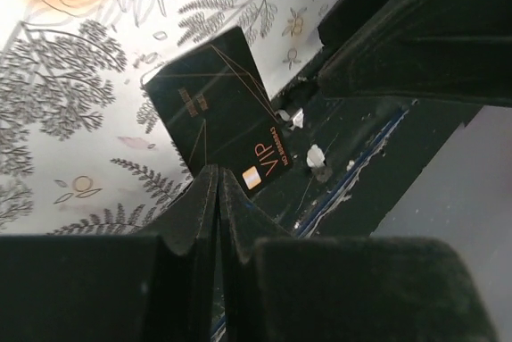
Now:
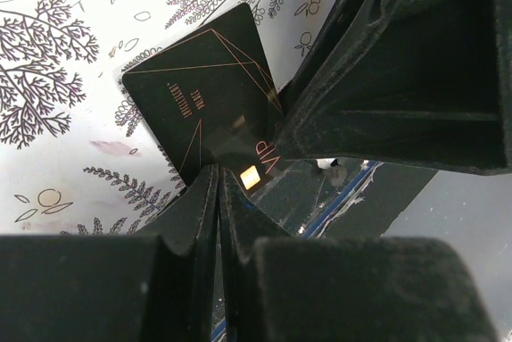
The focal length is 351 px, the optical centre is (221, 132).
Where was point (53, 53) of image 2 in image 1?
[91, 64]
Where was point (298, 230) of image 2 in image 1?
[294, 226]
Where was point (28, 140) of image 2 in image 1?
[68, 134]
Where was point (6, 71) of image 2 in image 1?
[55, 78]
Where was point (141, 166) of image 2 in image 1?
[157, 159]
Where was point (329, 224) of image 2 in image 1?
[321, 220]
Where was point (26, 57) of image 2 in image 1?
[70, 67]
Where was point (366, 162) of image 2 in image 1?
[351, 163]
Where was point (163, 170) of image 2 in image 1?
[175, 163]
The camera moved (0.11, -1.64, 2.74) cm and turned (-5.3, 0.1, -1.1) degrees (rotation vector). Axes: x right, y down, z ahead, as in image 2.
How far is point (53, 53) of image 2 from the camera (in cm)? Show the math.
In image 1: (91, 64)
Lens distortion: small
Corrected for the turn = (91, 64) rotated by (5.3, -0.1, 1.1) degrees = (89, 27)
Parallax in x = 89 - 53 = 36 px
Pixels from centre = 89 - 221 = -132 px
Depth = (focal length · move right - pixels from centre · move ahead) / parallax = (351 · 0.11 - (-132) · 2.74) / 36 = (38.61 - (-361.68)) / 36 = 400.29 / 36 = 11.1 cm
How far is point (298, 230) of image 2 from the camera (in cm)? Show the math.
In image 1: (294, 226)
Lens distortion: small
Corrected for the turn = (294, 226) rotated by (5.3, -0.1, 1.1) degrees = (290, 193)
Parallax in y = 193 - 230 = -37 px
Pixels from centre = 193 - 132 = 61 px
Depth = (focal length · move down - pixels from centre · move ahead) / parallax = (351 · (-1.64) - 61 · 2.74) / (-37) = (-575.64 - 167.14) / (-37) = -742.78 / (-37) = 20.1 cm
